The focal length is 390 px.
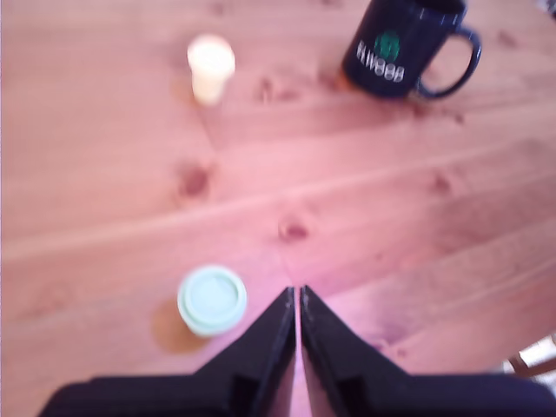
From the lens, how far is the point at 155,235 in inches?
10.54

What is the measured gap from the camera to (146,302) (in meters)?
0.244

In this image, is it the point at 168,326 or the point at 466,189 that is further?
the point at 466,189

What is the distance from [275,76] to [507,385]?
36.6 centimetres

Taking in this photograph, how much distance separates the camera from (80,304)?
234 mm

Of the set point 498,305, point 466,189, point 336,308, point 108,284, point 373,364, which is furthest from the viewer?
point 466,189

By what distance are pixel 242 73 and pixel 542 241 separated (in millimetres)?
319

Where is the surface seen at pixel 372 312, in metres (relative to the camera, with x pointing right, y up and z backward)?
(0.066, -0.072, -0.282)

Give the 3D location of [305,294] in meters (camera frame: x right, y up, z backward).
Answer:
(0.008, -0.025, -0.120)

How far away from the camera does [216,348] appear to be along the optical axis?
24.2 centimetres

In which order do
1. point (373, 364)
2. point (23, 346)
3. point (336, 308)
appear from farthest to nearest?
1. point (336, 308)
2. point (23, 346)
3. point (373, 364)

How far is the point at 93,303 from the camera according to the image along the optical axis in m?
0.236

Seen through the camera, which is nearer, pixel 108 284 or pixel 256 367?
pixel 256 367

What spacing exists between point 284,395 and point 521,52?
2.005 ft

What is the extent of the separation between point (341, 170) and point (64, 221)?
217 millimetres

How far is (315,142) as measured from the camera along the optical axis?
352 mm

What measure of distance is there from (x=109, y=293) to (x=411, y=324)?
207 mm

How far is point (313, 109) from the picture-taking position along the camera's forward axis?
1.221 ft

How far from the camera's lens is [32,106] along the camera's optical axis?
0.965 feet

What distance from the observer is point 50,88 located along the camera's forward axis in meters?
0.307

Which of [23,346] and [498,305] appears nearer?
[23,346]

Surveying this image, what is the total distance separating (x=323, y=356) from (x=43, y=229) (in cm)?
23.2

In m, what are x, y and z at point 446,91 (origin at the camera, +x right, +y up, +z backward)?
(0.168, 0.122, -0.401)
